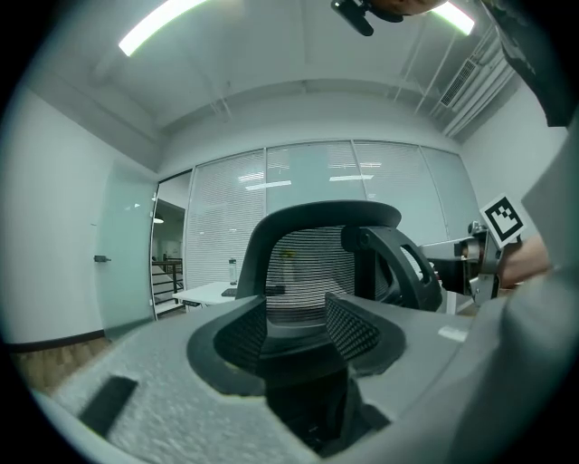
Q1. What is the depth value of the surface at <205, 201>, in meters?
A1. 1.510 m.

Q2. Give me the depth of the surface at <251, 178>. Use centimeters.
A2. 148.6 cm.

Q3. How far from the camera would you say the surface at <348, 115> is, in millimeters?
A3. 1486 mm.

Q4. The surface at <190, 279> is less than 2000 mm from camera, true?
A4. Yes.

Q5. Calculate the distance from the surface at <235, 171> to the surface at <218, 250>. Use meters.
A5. 0.959 m.

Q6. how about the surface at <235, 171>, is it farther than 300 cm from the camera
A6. No.

